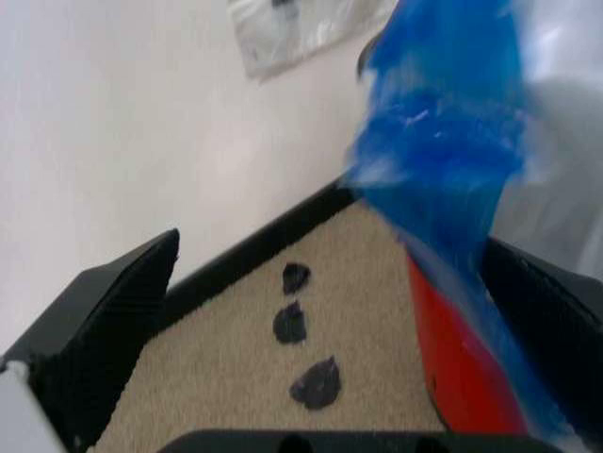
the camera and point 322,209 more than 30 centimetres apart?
yes

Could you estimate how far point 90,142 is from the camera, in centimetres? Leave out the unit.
40.0

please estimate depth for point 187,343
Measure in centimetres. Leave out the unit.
48.4

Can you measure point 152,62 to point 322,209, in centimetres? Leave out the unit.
32.6

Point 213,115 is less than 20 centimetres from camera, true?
no

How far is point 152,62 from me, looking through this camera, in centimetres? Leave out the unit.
40.1

